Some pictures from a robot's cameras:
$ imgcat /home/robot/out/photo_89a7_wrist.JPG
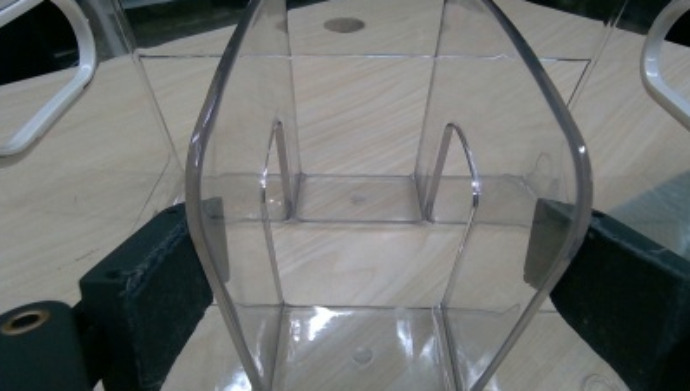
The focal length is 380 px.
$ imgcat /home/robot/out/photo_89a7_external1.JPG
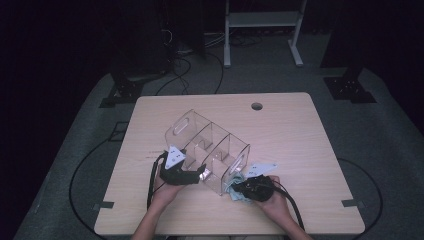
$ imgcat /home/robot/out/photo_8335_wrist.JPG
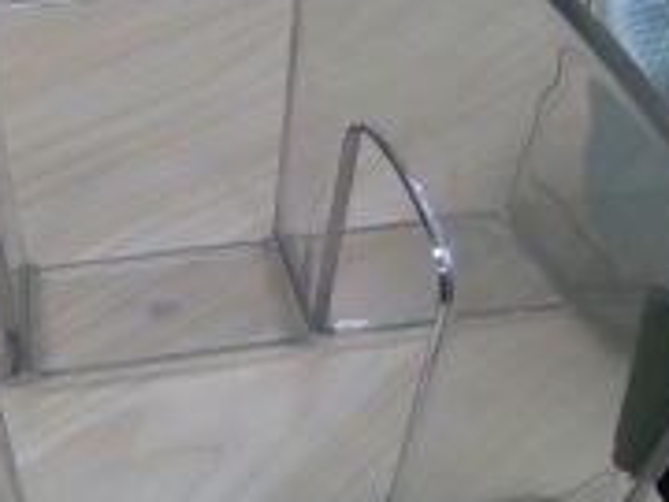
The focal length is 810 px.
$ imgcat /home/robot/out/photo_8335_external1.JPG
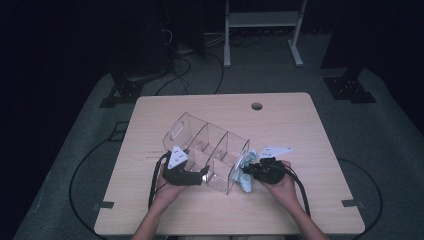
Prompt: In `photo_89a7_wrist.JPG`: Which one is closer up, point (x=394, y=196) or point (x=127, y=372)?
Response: It looks like point (x=127, y=372) is nearer.

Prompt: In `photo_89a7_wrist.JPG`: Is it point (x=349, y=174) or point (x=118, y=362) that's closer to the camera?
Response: That's point (x=118, y=362).

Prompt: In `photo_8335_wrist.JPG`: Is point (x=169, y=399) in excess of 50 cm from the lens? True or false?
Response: false

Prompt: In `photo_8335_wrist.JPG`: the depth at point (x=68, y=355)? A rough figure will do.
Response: Roughly 21 cm.

